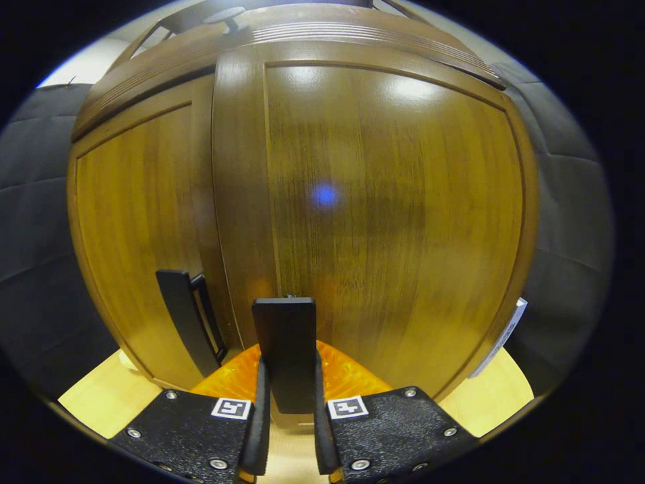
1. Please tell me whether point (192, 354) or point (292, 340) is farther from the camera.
As for point (192, 354) and point (292, 340), the farther away is point (192, 354).
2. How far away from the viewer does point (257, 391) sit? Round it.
Along the camera's viewing axis, point (257, 391) is 7 cm out.
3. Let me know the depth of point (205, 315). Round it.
Along the camera's viewing axis, point (205, 315) is 14 cm out.
